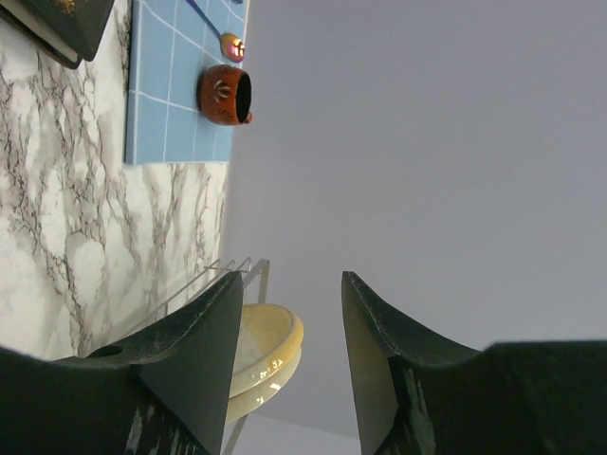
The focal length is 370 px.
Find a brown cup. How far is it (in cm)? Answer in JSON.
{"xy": [224, 85], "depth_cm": 49.3}
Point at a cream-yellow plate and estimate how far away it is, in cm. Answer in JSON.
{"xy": [270, 336], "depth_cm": 39.5}
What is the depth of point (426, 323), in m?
0.698
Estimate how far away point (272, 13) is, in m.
0.655
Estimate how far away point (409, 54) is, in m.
0.625
